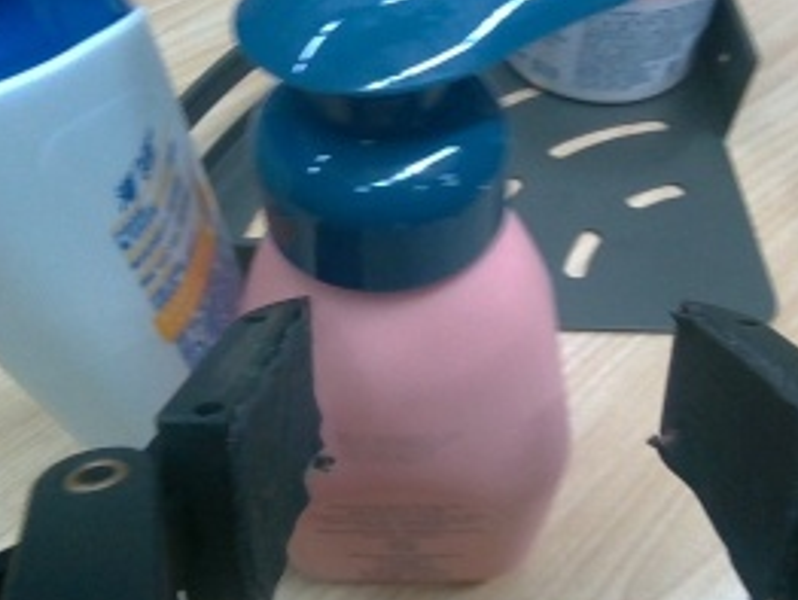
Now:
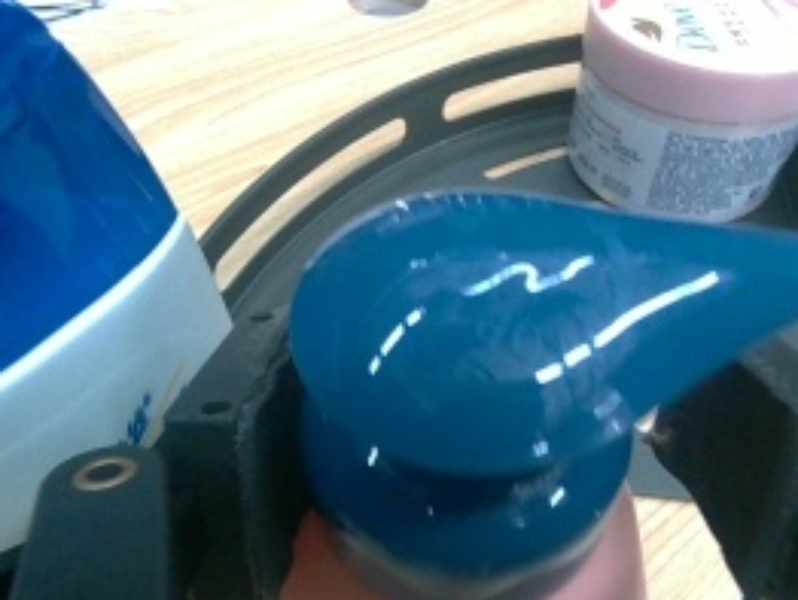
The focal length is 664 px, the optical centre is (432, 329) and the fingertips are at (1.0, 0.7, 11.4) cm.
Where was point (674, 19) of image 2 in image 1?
out of view
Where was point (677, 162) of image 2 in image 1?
[598, 38]
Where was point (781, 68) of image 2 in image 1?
out of view
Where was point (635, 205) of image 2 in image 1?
[563, 86]
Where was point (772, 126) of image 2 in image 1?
out of view
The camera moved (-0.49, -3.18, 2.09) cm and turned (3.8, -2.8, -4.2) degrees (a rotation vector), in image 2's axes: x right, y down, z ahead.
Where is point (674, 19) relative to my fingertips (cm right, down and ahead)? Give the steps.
Match in image 1: out of view, so can't triangulate
Depth ≈ 24.4 cm
Right of the camera ≈ 9.0 cm
Down from the camera ≈ -11.5 cm
Offset = (right, down, depth) - fingertips = (9.0, -11.5, 24.4) - (1.0, 0.7, 11.4) = (8.0, -12.2, 13.0) cm
Between the fingers? no
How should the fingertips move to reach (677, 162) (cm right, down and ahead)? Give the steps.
Match in image 1: (598, 38)
Lens distortion: small
Without the rotation = (598, 38) rotated by (-3.8, 2.8, 4.2) degrees = (647, 99)
Disparity in y = 99 - 162 = -63 px
Pixels from centre = 99 - 329 = -230 px
Depth = (focal length × move down - pixels from centre × move ahead) / disparity = (664 × (-3.18) - (-230) × 2.09) / (-63) = (-2111.52 - (-480.7)) / (-63) = -1630.82 / (-63) = 25.9 cm
Right of the camera = (x - centre x) × depth / focal length = (677 - 432) × 25.9 / 664 = 9.6 cm
Down from the camera = (y - centre y) × depth / focal length = (162 - 329) × 25.9 / 664 = -6.5 cm
Offset = (right, down, depth) - fingertips = (9.6, -6.5, 25.9) - (1.0, 0.7, 11.4) = (8.6, -7.2, 14.5) cm
Between the fingers? no
